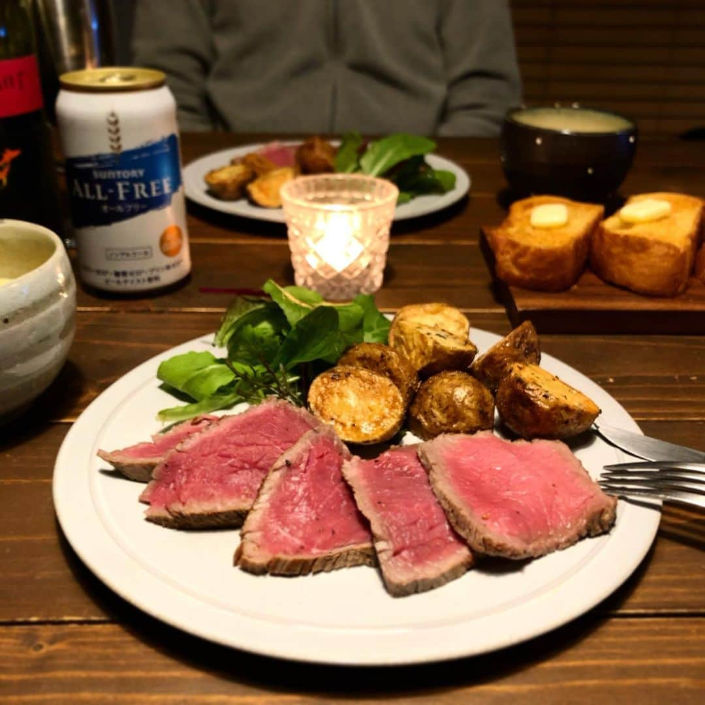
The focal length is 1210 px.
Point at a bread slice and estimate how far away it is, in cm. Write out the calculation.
Position in the image: (543, 245)
Edges: (495, 264), (604, 214)
Apparent size = √((604 − 495)² + (264 − 214)²) = 120 px
True size ≈ 6.8 cm
Distance from the camera = focal length × true size / apparent size = 1210 × 6.8 / 120 = 68.6 cm
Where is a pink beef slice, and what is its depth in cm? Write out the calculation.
Position in the image: (516, 493)
Edges: (420, 457), (613, 523)
Apparent size = √((613 − 420)² + (523 − 457)²) = 204 px
True size ≈ 8.4 cm
Distance from the camera = focal length × true size / apparent size = 1210 × 8.4 / 204 = 49.8 cm
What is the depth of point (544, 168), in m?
0.78
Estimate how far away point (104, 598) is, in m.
0.48
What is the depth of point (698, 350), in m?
0.65
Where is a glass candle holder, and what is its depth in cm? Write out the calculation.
Position in the image: (338, 232)
Edges: (337, 174), (341, 299)
Apparent size = √((341 − 337)² + (299 − 174)²) = 125 px
True size ≈ 7.2 cm
Distance from the camera = focal length × true size / apparent size = 1210 × 7.2 / 125 = 69.7 cm
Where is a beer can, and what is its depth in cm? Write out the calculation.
Position in the image: (124, 178)
Edges: (107, 68), (141, 290)
Apparent size = √((141 − 107)² + (290 − 68)²) = 225 px
True size ≈ 11.8 cm
Distance from the camera = focal length × true size / apparent size = 1210 × 11.8 / 225 = 63.5 cm
